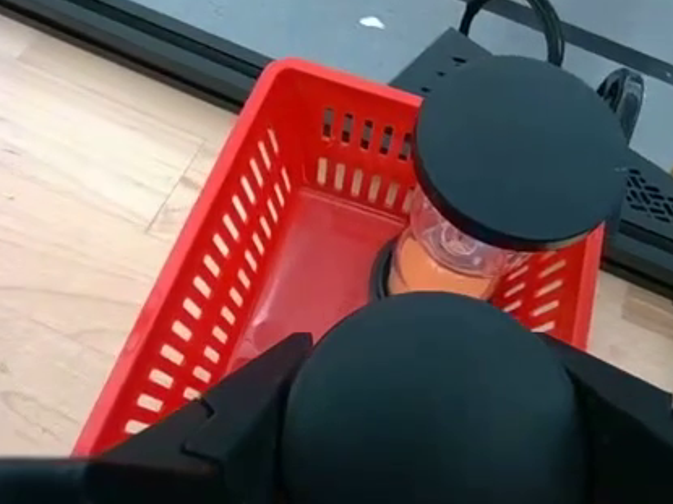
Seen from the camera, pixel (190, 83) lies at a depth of 23.1cm.
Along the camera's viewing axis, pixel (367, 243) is 20.4cm out.
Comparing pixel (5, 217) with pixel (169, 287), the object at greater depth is pixel (5, 217).
